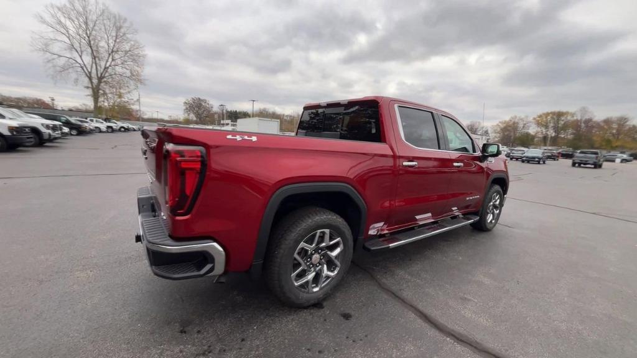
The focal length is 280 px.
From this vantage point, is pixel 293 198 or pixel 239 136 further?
pixel 293 198

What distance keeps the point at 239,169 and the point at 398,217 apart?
75.6 inches

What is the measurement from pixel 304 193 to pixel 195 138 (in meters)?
0.99

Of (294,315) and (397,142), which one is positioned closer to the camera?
(294,315)

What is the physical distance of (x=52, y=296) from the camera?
2.46m

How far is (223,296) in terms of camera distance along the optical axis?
2607 millimetres

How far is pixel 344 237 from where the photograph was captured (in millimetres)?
2572

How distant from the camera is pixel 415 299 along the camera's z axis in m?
2.70

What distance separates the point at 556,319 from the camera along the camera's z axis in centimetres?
251

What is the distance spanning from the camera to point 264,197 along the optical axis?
2086mm

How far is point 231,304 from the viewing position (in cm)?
249

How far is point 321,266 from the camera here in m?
2.52

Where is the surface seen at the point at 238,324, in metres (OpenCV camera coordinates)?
(-0.63, 1.15, 2.24)

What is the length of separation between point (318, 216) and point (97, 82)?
177 ft

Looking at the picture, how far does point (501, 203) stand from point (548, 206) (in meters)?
3.53

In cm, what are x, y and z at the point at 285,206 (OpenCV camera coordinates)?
(-29, 24, 249)

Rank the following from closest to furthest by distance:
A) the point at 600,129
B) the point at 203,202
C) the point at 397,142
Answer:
the point at 203,202 → the point at 397,142 → the point at 600,129

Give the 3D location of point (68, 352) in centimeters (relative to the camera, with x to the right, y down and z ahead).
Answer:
(-166, 115, 188)

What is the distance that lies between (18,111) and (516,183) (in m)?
23.4

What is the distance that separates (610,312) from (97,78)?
56.0m

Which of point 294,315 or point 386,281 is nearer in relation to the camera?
point 294,315

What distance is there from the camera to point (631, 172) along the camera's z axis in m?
23.5

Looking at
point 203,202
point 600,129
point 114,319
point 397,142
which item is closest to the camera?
point 203,202
